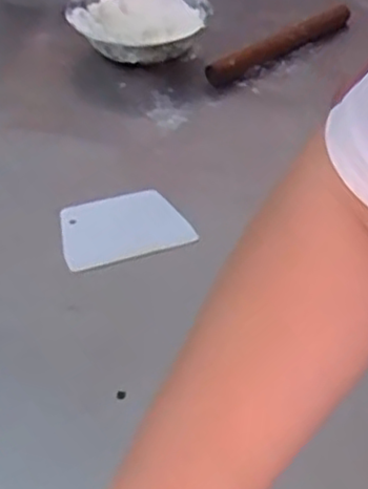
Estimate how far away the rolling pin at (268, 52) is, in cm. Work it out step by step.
Edge pixels: (207, 80), (349, 9)
Actual size ≈ 22.4 cm
Apparent size = √((349 − 207)² + (80 − 9)²) = 159 px
Focal length ≈ 710 px
Distance from the camera = focal length × actual size / apparent size = 710 × 22.4 / 159 = 100.0 cm
